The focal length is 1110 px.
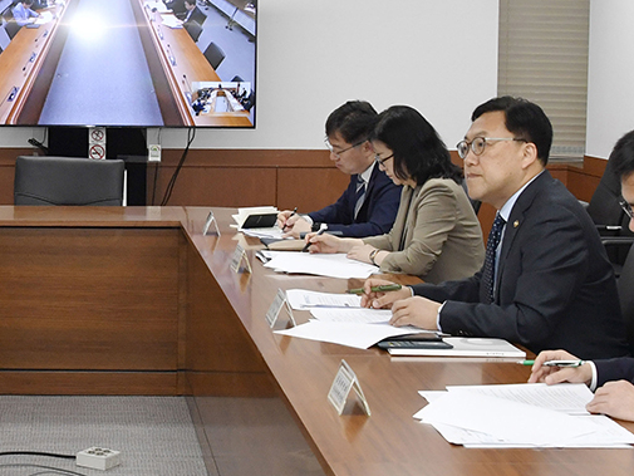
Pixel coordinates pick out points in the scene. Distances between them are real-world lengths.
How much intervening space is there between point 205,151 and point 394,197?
2.46 metres

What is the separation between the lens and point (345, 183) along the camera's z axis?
701 centimetres

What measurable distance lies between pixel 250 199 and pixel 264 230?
2222mm

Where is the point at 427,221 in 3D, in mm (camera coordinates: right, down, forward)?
(375, -55, 3757)

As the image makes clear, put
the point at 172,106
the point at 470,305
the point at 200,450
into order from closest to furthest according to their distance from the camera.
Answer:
1. the point at 470,305
2. the point at 200,450
3. the point at 172,106

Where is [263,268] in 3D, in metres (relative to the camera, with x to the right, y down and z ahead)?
(-0.18, 0.10, 3.75)

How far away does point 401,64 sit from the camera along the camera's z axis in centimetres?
695

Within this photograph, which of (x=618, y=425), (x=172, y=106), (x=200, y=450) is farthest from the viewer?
(x=172, y=106)

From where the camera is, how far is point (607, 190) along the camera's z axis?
593 centimetres

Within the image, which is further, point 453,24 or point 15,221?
point 453,24

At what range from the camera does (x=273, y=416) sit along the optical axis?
238cm

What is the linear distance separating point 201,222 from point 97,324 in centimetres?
61

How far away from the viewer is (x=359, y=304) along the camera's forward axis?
308 cm

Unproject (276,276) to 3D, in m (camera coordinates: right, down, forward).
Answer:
(-0.13, 0.12, 3.57)

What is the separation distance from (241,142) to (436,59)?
1334mm

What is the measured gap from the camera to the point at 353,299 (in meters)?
3.16

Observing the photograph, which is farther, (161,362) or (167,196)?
(167,196)

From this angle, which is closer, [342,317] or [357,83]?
[342,317]

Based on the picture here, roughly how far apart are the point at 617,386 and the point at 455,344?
60cm

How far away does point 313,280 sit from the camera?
11.6 ft

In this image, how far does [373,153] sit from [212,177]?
239 cm

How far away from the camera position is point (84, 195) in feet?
17.7

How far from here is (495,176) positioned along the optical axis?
284 centimetres
